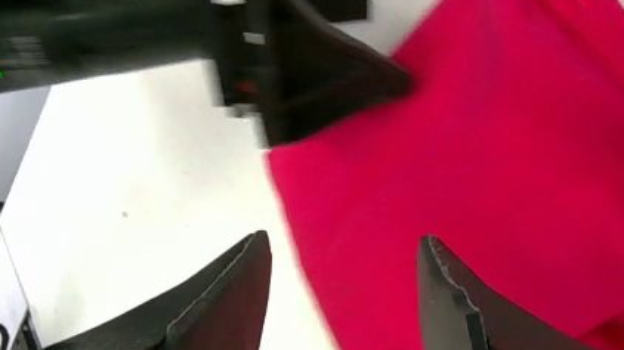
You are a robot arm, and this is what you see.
Query: What's the along-axis gap between the gripper tips and the red cloth at pixel column 546, row 151?
Options: 16.6 cm | 10.5 cm | 6.7 cm
Result: 10.5 cm
Query: How far do I need to slide sideways to line up with the red cloth at pixel column 546, row 151?
Options: left by 9.1 cm | right by 9.1 cm
Result: right by 9.1 cm
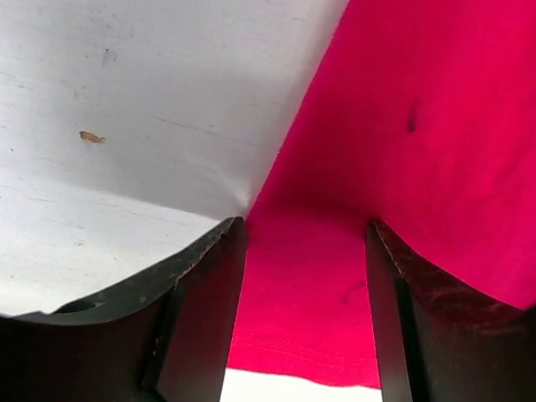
Query: What's the along-axis gap between the gripper tips and the red cloth at pixel column 491, row 109 in centimeters?
Result: 0.8 cm.
Query: How far do I need to slide sideways to line up with the red cloth at pixel column 491, row 109?
Options: left by 5.2 cm | right by 5.2 cm
Result: right by 5.2 cm
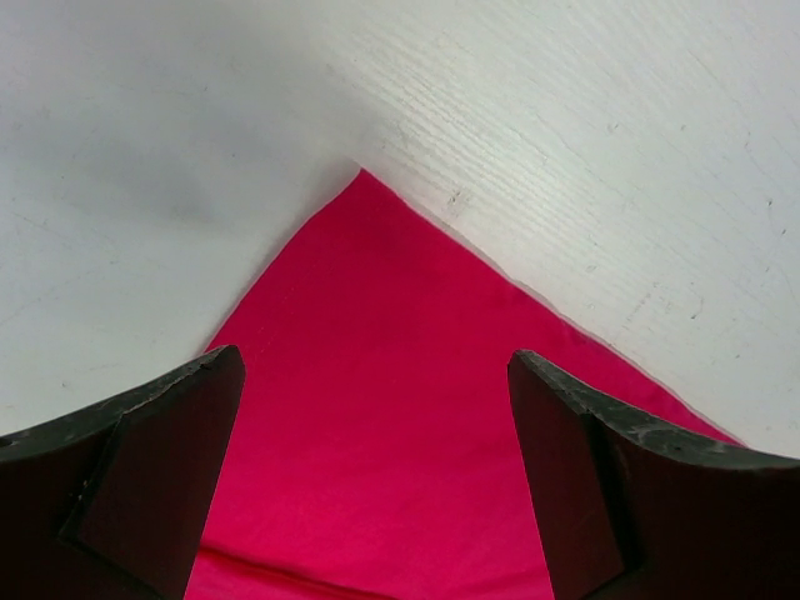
Query: What's the along-axis gap between the gripper tips and the red cloth at pixel column 373, row 478 in centimeters?
Result: 1.0 cm.
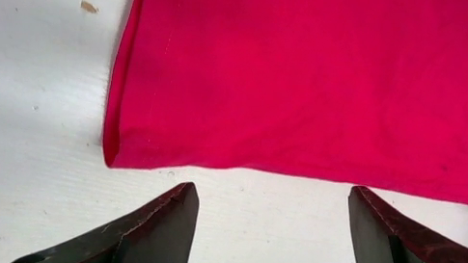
Query: What's the along-axis gap between the gripper tips and the red cloth at pixel column 415, row 55?
Options: 6.6 cm | 3.2 cm | 13.8 cm | 28.5 cm
Result: 13.8 cm
